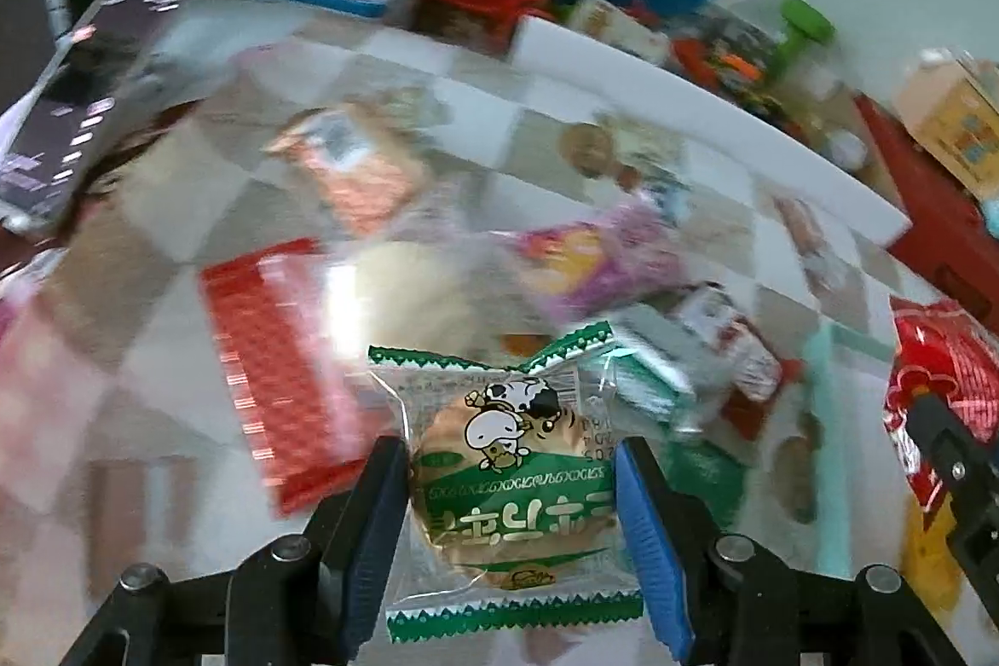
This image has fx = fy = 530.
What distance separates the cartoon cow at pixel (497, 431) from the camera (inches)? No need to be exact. 4in.
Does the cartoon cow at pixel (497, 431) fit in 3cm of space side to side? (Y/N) Y.
